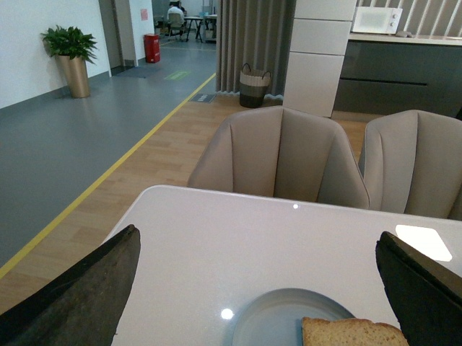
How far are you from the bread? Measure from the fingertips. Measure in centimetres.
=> 38.3 centimetres.
